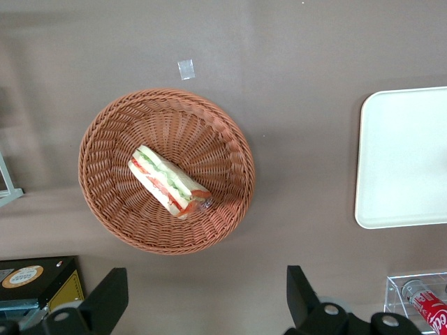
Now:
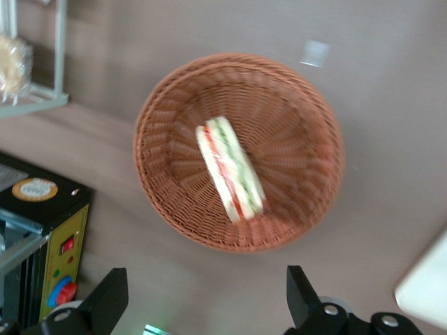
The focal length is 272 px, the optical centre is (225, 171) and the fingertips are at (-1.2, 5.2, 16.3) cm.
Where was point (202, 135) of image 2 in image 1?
[133, 166]
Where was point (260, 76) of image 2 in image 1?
[152, 103]
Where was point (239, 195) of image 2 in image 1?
[172, 194]
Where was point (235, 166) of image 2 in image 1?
[163, 175]
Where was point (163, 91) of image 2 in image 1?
[86, 148]
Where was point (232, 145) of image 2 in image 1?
[156, 161]
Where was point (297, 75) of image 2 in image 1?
[175, 89]
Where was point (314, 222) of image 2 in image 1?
[249, 191]
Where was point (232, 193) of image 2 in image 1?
[168, 195]
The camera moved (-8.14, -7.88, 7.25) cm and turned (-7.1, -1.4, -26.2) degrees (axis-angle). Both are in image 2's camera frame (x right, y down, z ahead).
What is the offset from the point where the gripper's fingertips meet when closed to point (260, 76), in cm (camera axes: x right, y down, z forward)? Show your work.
Same point in image 1: (152, 103)
Lens distortion: small
Without the rotation = (152, 103) rotated by (7.1, 1.4, 26.2) degrees = (202, 42)
Parallax in x = 202 - 260 = -58 px
Pixels from centre = 202 - 225 = -23 px
Depth = (focal length × move right - pixels from centre × move ahead) / parallax = (272 × (-8.14) - (-23) × 7.25) / (-58) = (-2214.08 - (-166.75)) / (-58) = -2047.33 / (-58) = 35.3 cm
Right of the camera = (x - centre x) × depth / focal length = (260 - 225) × 35.3 / 272 = 4.5 cm
Down from the camera = (y - centre y) × depth / focal length = (76 - 171) × 35.3 / 272 = -12.3 cm
Offset = (right, down, depth) - fingertips = (4.5, -12.3, 35.3) - (-1.2, 5.2, 16.3) = (5.7, -17.5, 19.0) cm
Is that point where the fingertips would close? no
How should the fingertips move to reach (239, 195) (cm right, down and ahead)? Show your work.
Same point in image 1: (172, 194)
Lens distortion: small
Without the rotation = (172, 194) rotated by (7.1, 1.4, 26.2) degrees = (181, 137)
Parallax in x = 181 - 239 = -58 px
Pixels from centre = 181 - 225 = -44 px
Depth = (focal length × move right - pixels from centre × move ahead) / parallax = (272 × (-8.14) - (-44) × 7.25) / (-58) = (-2214.08 - (-319)) / (-58) = -1895.08 / (-58) = 32.7 cm
Right of the camera = (x - centre x) × depth / focal length = (239 - 225) × 32.7 / 272 = 1.7 cm
Down from the camera = (y - centre y) × depth / focal length = (195 - 171) × 32.7 / 272 = 2.9 cm
Offset = (right, down, depth) - fingertips = (1.7, 2.9, 32.7) - (-1.2, 5.2, 16.3) = (2.9, -2.3, 16.4) cm
Is that point where the fingertips would close? no
